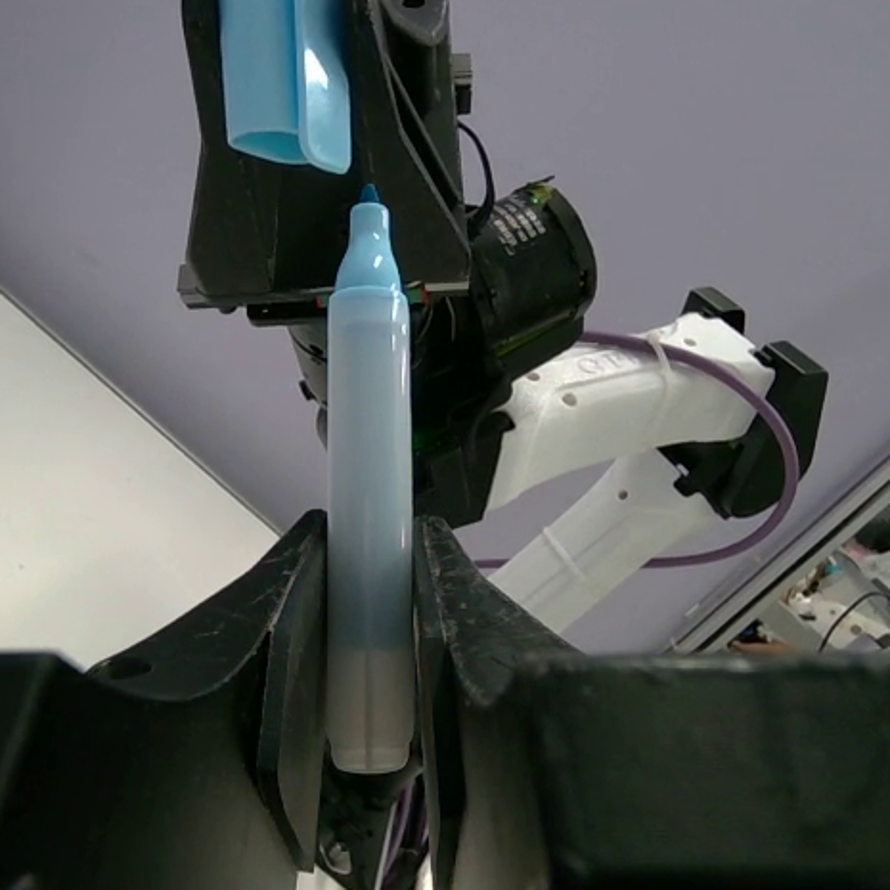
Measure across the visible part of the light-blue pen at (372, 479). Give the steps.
Real size ≈ 1.3 cm
Edges: (330, 479), (410, 479)
Size in the image = 410 - 330 = 80 px
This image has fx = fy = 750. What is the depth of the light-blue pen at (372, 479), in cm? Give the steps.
Distance from the camera = focal length × real size / size in the image = 750 × 1.3 / 80 = 12.2 cm
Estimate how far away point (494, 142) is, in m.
0.710
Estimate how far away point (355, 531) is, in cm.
12.2
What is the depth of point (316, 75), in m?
0.125
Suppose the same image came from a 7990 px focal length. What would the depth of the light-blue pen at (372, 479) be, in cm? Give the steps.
Distance from the camera = focal length × real size / size in the image = 7990 × 1.3 / 80 = 129.8 cm
